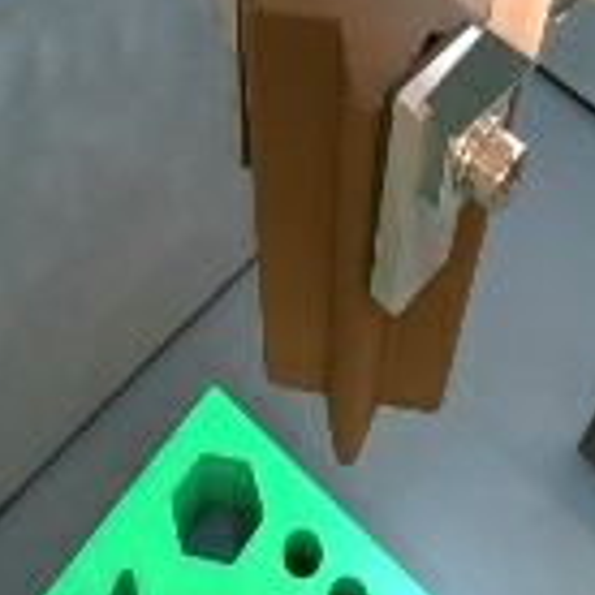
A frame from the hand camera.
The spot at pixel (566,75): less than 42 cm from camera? No.
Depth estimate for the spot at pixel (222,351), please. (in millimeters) Approximately 482 mm.
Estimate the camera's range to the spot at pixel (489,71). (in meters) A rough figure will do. Approximately 0.11 m.
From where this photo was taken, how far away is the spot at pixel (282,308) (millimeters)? Approximately 173 mm.
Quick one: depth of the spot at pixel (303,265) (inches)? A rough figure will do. Approximately 6 in.
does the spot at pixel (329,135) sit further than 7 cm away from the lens Yes.
